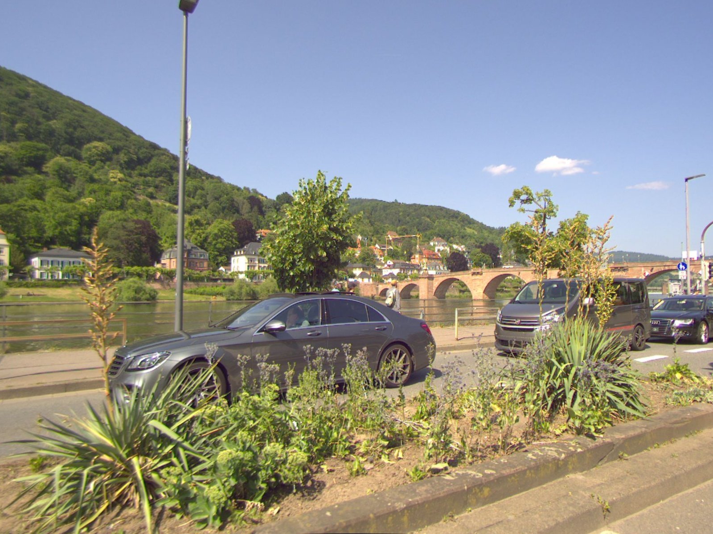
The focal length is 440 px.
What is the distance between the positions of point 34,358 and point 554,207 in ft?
61.5

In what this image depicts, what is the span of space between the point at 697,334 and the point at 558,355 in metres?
12.6

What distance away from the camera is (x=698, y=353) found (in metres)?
10.5

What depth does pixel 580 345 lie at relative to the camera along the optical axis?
426cm

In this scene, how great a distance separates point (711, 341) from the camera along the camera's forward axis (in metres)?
13.1

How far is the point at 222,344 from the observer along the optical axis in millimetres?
5607

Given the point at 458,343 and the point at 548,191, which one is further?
the point at 548,191

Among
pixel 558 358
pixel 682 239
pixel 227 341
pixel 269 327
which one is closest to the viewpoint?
pixel 558 358

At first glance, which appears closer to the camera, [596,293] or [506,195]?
[596,293]

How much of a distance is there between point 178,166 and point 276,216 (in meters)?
4.43

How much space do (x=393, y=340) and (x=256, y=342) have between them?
2428 millimetres

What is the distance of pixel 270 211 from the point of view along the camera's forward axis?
13.2 m

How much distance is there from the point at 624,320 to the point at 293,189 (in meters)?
9.57

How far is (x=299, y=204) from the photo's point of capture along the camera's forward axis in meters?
13.1

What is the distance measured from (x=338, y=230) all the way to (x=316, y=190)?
129cm

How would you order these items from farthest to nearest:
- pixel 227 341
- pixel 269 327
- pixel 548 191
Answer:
pixel 548 191 > pixel 269 327 > pixel 227 341

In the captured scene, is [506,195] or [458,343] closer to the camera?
[458,343]

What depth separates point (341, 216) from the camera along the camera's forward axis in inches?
522

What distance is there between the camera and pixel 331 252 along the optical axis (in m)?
12.6

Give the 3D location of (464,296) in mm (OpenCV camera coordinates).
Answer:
(4432, 1170, 17999)

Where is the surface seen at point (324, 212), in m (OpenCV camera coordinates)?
(-0.95, -1.53, 12.91)

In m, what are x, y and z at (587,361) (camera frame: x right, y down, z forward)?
(2.20, 0.86, 4.16)

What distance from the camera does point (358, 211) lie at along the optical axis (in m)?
12.9
